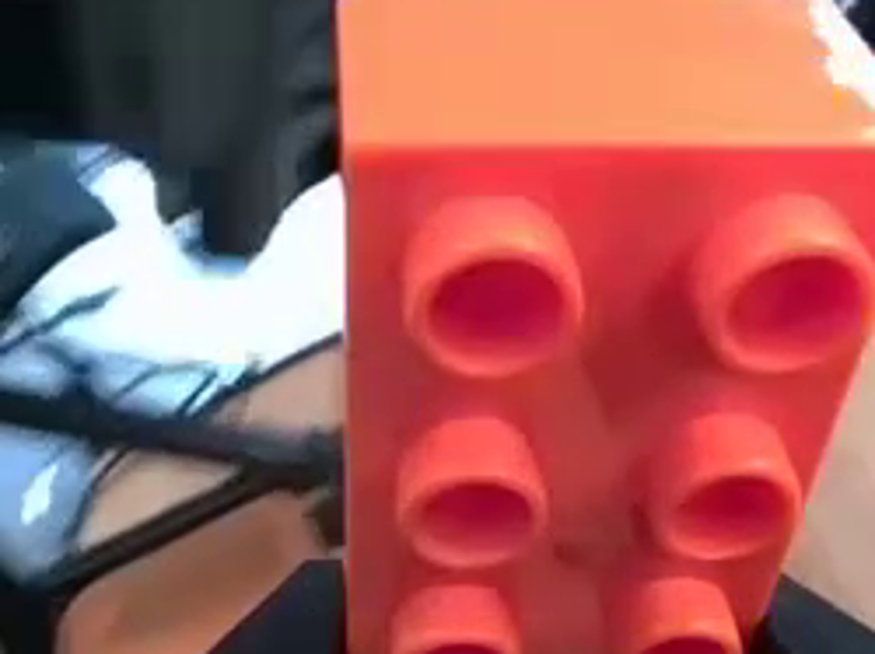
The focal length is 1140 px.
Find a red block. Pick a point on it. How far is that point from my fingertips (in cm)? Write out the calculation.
Where the fingertips would meet: at (516, 602), depth ≈ 10.9 cm
Red block: at (645, 159), depth ≈ 6.3 cm
Forward = object depth - fingertip depth = 6.3 - 10.9 = -4.6 cm
Right of the fingertips ≈ 0.3 cm
Down from the fingertips ≈ -3.2 cm
Distance = sqrt(forward^2 + right^2 + down^2) = sqrt((-4.6)^2 + 0.3^2 + (-3.2)^2) = 5.6 cm
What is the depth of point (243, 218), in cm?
9.8
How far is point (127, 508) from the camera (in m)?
0.706
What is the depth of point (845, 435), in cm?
50.3
